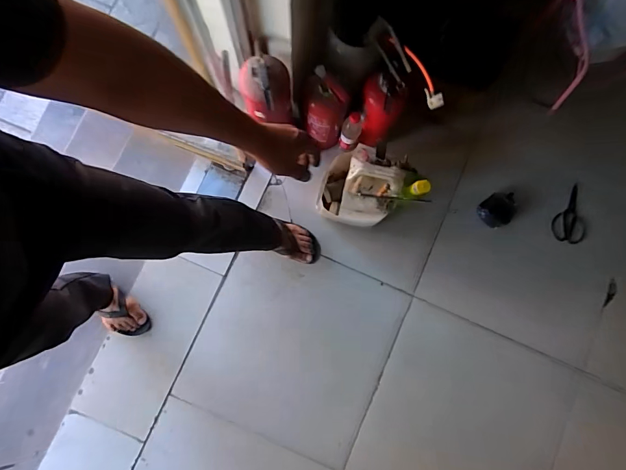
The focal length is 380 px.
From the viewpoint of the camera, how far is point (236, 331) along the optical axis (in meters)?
1.27

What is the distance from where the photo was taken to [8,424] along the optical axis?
1.15 metres

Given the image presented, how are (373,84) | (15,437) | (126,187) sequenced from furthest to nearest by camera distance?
1. (15,437)
2. (373,84)
3. (126,187)

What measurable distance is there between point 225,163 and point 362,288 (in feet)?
2.04

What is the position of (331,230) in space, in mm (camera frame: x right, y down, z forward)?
(63, -14, 1284)

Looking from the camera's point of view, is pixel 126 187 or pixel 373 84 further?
pixel 373 84

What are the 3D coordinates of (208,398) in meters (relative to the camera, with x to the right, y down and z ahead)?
(-0.338, 0.526, 1.219)

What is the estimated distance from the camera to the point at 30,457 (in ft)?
3.70

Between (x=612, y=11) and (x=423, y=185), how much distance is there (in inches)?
31.56

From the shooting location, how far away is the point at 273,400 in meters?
1.25

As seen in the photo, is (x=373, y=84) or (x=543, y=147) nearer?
(x=373, y=84)

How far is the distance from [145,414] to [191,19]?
3.771 feet

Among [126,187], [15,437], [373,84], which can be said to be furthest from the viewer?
[15,437]

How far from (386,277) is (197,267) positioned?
0.62 meters

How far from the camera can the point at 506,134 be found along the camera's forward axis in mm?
1293

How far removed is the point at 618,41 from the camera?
114.4cm

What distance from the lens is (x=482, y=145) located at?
1.30 m

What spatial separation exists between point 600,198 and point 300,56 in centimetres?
108.7

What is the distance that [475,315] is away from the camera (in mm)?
1236

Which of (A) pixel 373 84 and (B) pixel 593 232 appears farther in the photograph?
(B) pixel 593 232

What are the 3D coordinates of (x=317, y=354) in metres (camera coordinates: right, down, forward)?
(0.014, 0.408, 1.295)

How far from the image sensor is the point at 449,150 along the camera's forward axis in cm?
132.0

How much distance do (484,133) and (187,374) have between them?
1272 millimetres
